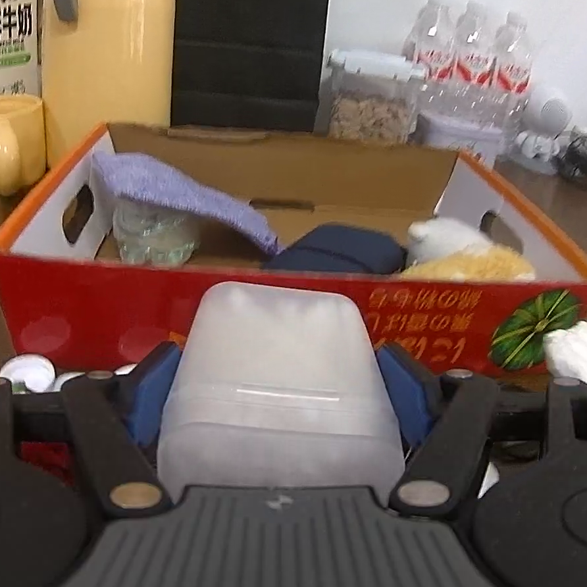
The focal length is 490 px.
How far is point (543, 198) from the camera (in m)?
0.576
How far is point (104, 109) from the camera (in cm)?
44.2
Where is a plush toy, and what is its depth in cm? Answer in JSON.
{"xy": [499, 262], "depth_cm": 27.2}
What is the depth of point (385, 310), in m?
0.229
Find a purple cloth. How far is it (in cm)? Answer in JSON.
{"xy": [140, 179], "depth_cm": 30.6}
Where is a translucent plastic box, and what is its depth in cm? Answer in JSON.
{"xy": [268, 401], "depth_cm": 10.9}
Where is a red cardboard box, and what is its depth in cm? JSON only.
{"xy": [85, 309], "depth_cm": 21.8}
